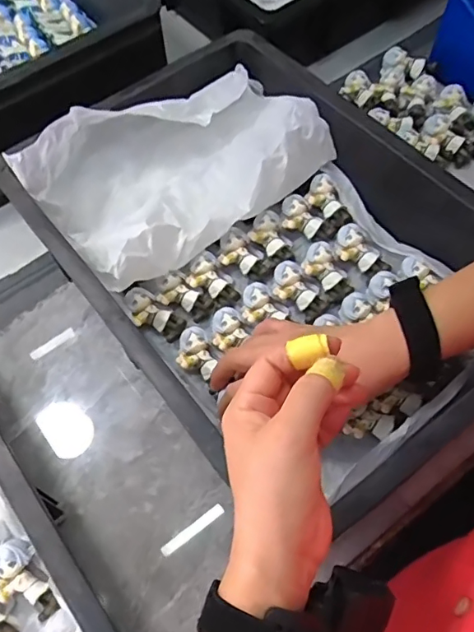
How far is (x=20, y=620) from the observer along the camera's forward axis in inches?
13.78

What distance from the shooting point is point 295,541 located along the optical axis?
226 millimetres

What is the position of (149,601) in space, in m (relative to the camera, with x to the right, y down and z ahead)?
(-0.066, 0.217, 0.359)

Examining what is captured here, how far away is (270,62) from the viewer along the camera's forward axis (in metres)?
0.547

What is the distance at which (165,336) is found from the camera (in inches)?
18.76

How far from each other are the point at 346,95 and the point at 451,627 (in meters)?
0.529

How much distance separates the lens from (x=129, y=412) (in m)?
0.452

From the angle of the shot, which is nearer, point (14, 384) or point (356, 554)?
point (356, 554)

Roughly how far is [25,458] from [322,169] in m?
0.398

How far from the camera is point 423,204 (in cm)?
47.7

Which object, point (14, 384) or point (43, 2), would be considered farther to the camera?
point (43, 2)

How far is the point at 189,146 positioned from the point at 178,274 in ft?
0.526

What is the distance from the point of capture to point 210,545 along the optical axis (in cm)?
38.2

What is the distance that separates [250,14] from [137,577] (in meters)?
0.567

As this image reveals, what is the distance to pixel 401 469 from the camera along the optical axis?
0.332 meters

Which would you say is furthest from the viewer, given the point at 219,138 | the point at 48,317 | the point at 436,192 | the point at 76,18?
the point at 76,18

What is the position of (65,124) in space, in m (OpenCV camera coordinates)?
(-0.158, -0.172, 0.487)

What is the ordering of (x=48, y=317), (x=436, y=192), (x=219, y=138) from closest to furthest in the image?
(x=436, y=192) < (x=48, y=317) < (x=219, y=138)

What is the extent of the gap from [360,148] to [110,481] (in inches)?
14.81

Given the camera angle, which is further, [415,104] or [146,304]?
[415,104]

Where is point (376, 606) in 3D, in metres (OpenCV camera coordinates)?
(0.069, 0.144, 0.238)

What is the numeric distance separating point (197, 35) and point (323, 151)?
0.305 metres

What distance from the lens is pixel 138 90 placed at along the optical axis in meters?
0.549
